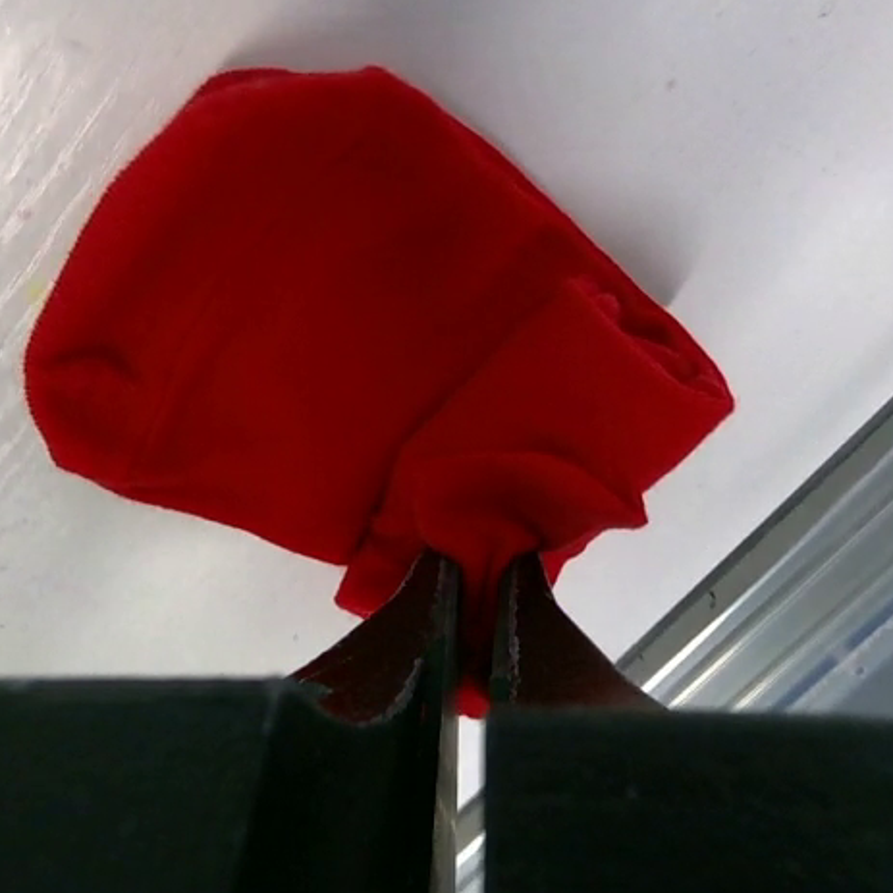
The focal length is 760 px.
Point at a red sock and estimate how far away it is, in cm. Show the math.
Pixel: (324, 334)
Endpoints: (113, 181), (584, 544)
Size in pixels = sqrt((584 - 113)^2 + (544 - 181)^2) = 595 px
Physical size ≈ 9.3 cm
Depth = focal length * physical size / size in pixels = 760 * 9.3 / 595 = 11.9 cm
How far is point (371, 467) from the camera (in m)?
0.14
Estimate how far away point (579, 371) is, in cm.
12.8
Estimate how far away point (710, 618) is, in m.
0.22
